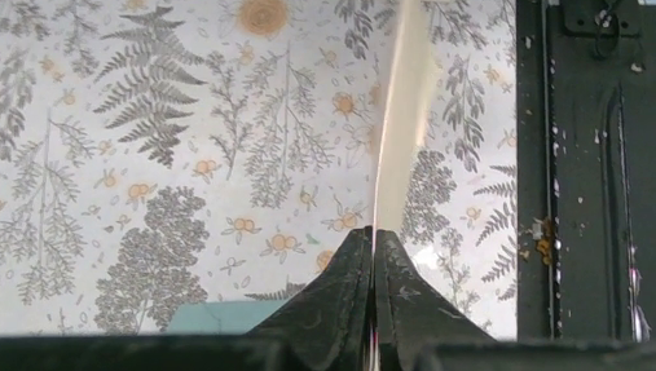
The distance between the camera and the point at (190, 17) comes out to 526 mm.
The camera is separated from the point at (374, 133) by 483 mm.
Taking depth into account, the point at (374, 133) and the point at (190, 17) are 206 mm apart.
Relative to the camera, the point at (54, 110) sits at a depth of 515 mm.
